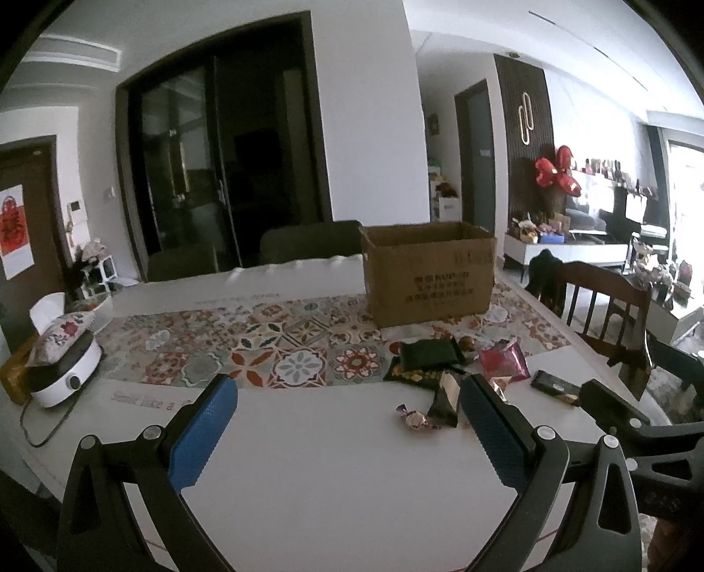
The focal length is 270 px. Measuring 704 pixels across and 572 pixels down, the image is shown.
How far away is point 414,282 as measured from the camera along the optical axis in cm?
44.5

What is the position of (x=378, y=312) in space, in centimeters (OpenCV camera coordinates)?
(5.1, 2.2, 46.7)

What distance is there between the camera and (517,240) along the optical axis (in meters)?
2.145

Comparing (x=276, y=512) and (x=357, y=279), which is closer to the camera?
(x=276, y=512)

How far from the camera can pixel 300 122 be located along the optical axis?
1415mm

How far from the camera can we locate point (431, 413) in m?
0.285

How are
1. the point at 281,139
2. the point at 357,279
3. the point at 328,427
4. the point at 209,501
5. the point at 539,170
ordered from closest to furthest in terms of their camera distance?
the point at 209,501
the point at 328,427
the point at 357,279
the point at 281,139
the point at 539,170

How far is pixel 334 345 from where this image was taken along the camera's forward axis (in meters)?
0.453

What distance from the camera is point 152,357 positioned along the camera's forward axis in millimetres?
452

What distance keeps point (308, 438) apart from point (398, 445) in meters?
0.105

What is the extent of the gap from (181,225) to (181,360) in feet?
5.406

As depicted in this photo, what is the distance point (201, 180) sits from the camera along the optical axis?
60.09 inches

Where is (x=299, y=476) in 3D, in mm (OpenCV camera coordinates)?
(-52, 187, 239)

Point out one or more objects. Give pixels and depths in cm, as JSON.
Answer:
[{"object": "patterned runner", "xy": [264, 343], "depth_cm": 47.5}]

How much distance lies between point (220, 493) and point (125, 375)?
1.209 feet

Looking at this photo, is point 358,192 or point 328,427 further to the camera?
point 358,192

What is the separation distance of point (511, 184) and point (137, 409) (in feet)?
9.836

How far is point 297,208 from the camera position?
5.566 feet
